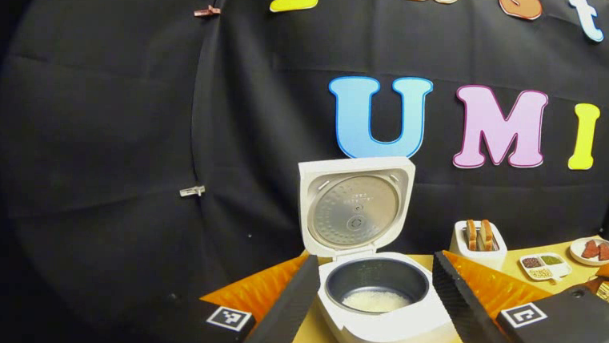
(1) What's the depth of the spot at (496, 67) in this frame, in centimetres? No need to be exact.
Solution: 59 cm.
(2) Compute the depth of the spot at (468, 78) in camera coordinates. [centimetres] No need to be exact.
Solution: 63 cm.
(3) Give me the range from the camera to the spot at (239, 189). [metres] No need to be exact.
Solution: 0.92 m.
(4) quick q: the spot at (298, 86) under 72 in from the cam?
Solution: Yes.
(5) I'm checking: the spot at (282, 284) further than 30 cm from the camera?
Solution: No.
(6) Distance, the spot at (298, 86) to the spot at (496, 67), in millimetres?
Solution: 670 mm.
